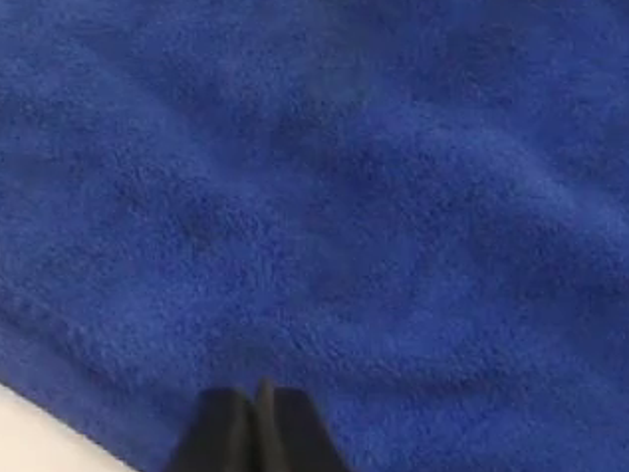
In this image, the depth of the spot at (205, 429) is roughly 10cm.
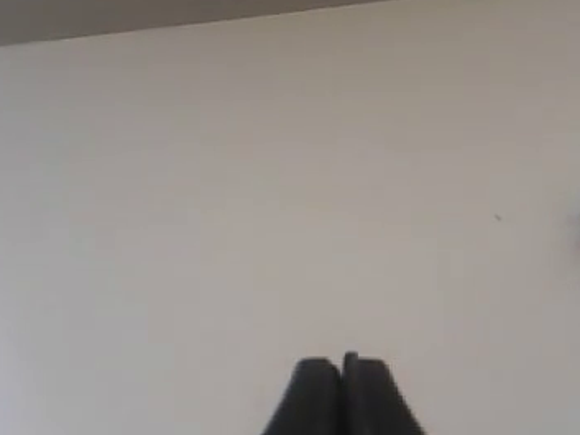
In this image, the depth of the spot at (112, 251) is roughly 42cm.
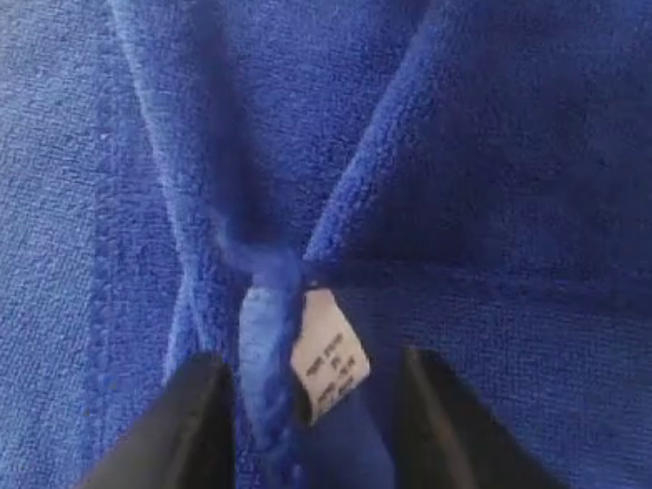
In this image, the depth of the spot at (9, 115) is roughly 20cm.
